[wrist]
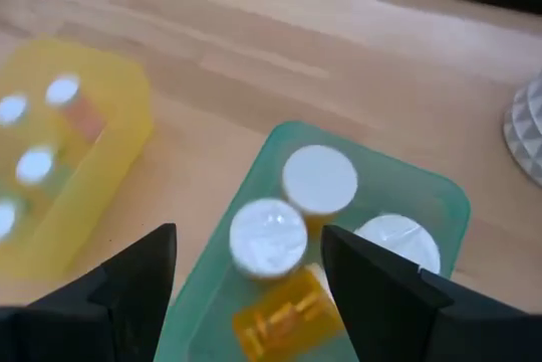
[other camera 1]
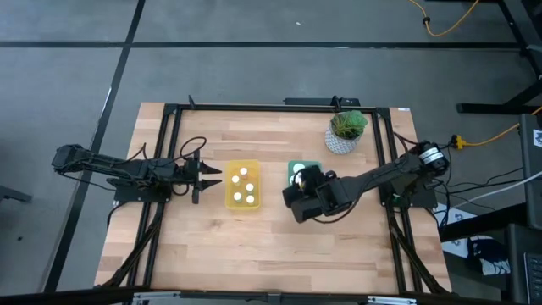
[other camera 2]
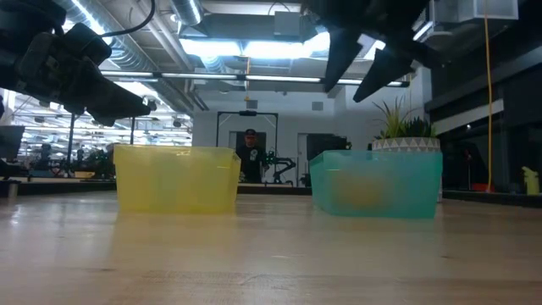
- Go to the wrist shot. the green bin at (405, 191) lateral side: right
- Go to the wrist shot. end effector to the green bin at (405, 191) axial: 14.8 cm
